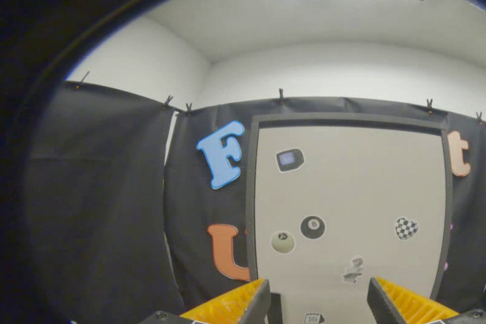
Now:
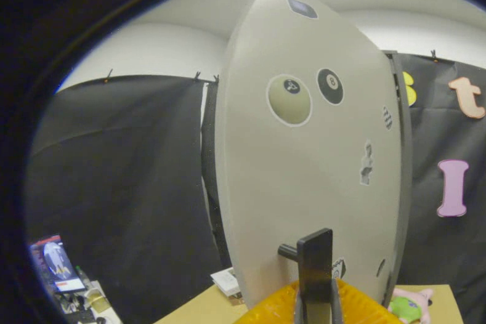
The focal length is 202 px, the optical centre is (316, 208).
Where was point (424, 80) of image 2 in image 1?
hidden
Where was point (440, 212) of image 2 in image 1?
hidden
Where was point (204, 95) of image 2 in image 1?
[172, 127]
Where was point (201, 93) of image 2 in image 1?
[169, 124]
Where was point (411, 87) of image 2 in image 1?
hidden
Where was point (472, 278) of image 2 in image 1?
hidden
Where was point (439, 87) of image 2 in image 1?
hidden
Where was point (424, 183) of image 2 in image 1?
hidden
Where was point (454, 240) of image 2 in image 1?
hidden
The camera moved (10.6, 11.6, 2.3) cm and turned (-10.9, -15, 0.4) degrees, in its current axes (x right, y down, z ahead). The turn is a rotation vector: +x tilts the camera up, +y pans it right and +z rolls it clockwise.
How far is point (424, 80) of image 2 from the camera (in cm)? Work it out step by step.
Same point in image 1: hidden, so can't triangulate
Estimated depth ≈ 64.8 cm
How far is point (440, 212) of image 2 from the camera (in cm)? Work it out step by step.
Same point in image 1: hidden, so can't triangulate
Estimated depth ≈ 78.2 cm
